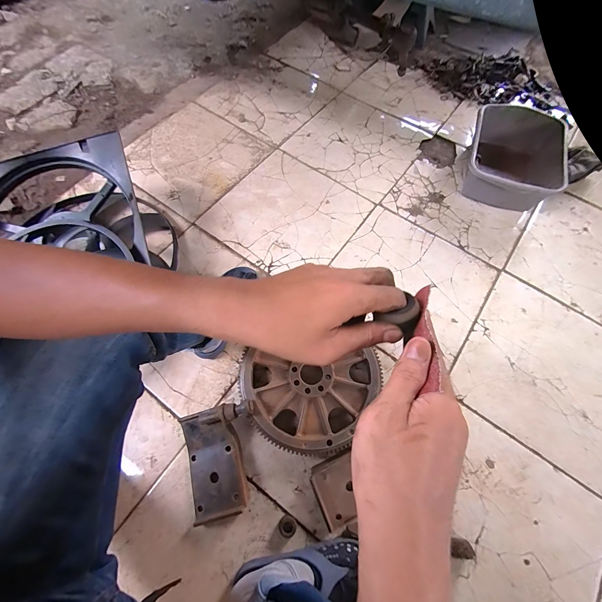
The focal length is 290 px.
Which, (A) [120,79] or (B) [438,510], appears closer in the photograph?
(B) [438,510]

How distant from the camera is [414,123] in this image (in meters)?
1.052

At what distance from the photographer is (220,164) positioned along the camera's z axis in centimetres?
96.0

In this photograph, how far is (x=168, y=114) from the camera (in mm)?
1028

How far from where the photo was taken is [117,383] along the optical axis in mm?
275

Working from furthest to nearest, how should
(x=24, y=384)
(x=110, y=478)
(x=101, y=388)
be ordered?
1. (x=110, y=478)
2. (x=101, y=388)
3. (x=24, y=384)

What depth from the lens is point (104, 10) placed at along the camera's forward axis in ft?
3.967

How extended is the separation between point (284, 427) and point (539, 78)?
161.6 cm

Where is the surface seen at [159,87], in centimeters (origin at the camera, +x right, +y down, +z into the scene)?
(-53.3, -80.7, 107.9)

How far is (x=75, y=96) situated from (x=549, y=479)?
5.933 feet

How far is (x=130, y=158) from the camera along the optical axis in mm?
940

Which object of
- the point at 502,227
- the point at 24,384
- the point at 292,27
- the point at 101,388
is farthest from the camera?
the point at 292,27

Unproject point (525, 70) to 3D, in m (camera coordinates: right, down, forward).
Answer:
(0.864, -0.886, 1.100)

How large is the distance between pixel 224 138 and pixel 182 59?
49.8 cm

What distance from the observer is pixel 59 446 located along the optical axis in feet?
0.832

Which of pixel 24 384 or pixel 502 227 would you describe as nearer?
pixel 24 384

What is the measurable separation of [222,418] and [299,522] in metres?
0.259

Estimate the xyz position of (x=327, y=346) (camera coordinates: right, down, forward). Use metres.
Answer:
(0.018, 0.031, 0.193)

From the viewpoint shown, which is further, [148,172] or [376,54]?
[376,54]

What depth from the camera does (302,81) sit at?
1.125 metres

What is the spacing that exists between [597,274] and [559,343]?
0.852 feet

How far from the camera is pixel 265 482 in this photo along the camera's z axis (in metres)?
0.594

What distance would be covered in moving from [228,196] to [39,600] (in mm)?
883
